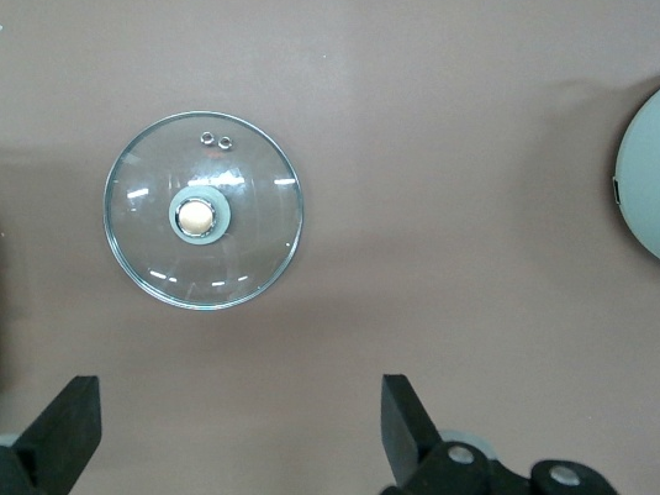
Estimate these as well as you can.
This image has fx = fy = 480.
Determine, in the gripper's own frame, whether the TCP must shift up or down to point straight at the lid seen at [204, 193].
Up
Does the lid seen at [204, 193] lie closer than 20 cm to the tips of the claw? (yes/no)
No
